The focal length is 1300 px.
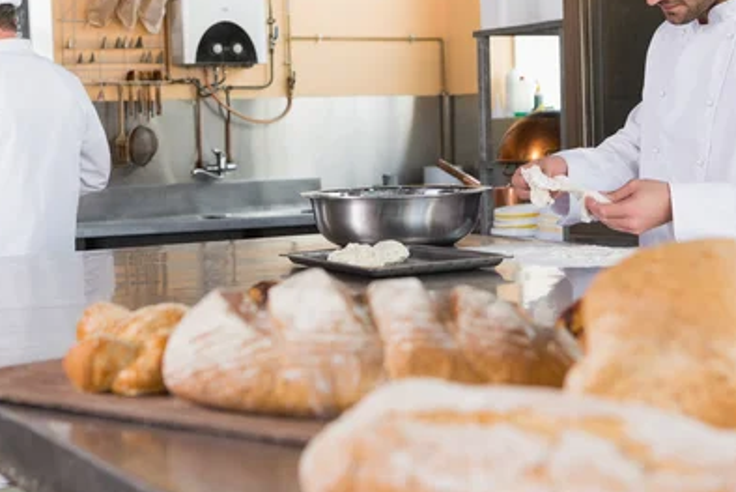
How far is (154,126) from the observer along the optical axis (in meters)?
6.07

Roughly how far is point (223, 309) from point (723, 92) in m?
1.96

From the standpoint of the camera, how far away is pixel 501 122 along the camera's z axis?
6.23m

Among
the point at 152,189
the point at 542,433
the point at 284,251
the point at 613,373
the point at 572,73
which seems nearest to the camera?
the point at 542,433

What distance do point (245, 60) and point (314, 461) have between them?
17.5 ft

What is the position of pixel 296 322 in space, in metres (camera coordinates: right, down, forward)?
(-0.06, 0.06, 1.10)

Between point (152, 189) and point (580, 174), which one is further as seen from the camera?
point (152, 189)

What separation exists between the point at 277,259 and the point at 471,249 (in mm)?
423

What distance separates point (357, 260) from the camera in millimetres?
2220

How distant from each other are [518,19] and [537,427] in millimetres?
4958

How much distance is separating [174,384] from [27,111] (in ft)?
9.81

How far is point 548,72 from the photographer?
644cm

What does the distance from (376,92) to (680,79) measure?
382 cm

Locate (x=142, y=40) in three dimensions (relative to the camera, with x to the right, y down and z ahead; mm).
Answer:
(-1051, -959, 6013)

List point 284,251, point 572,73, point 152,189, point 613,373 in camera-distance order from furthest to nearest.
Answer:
point 152,189 > point 572,73 > point 284,251 > point 613,373

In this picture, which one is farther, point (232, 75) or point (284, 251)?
point (232, 75)

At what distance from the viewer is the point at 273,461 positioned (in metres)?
1.01

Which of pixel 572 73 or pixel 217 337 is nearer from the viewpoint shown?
pixel 217 337

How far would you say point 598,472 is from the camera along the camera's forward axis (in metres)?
0.64

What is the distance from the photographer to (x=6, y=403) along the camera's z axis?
129 centimetres

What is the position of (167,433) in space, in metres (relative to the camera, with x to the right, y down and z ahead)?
(-0.17, 0.16, 1.11)

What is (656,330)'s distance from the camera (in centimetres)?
83

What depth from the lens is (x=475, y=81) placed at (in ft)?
21.7
